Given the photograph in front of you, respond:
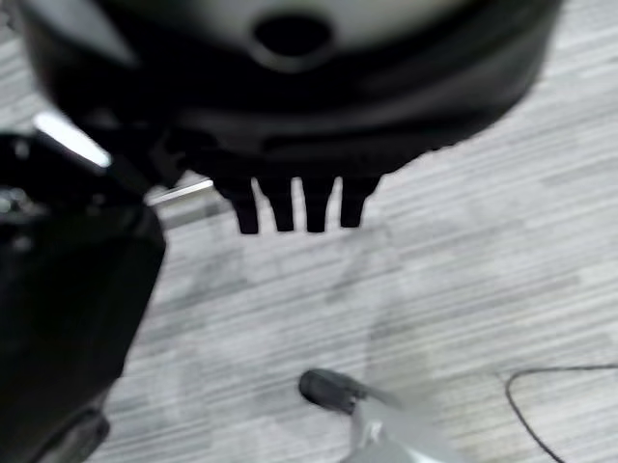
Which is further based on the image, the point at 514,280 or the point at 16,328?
the point at 514,280

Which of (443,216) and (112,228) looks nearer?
(112,228)

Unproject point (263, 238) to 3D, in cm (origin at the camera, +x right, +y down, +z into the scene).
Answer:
(-10.4, -0.8, 67.0)

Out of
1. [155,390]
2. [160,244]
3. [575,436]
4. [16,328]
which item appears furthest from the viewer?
[155,390]

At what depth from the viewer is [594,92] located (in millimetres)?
618

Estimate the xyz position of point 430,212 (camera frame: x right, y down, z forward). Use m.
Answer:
(0.257, -0.062, 0.614)

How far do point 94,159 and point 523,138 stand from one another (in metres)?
0.779

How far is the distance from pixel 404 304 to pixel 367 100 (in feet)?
1.888

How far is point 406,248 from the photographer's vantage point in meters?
0.604

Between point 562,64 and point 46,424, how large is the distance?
962 millimetres

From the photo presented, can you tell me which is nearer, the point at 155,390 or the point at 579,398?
the point at 579,398

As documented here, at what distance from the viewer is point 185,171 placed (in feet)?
0.233

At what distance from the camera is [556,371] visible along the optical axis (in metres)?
0.509

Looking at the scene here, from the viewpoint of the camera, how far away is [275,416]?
0.575 metres

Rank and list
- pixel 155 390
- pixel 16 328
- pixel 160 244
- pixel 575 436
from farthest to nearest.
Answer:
pixel 155 390
pixel 575 436
pixel 160 244
pixel 16 328

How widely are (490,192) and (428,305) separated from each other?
269 millimetres

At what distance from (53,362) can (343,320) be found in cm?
56.4

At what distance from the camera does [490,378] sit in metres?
0.525

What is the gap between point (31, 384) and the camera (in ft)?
0.184

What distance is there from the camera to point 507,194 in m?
0.597

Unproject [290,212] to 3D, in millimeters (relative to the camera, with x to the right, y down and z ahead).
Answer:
(-10, -16, 157)

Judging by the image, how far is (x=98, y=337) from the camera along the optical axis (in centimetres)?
6.8

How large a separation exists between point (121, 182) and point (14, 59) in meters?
1.466
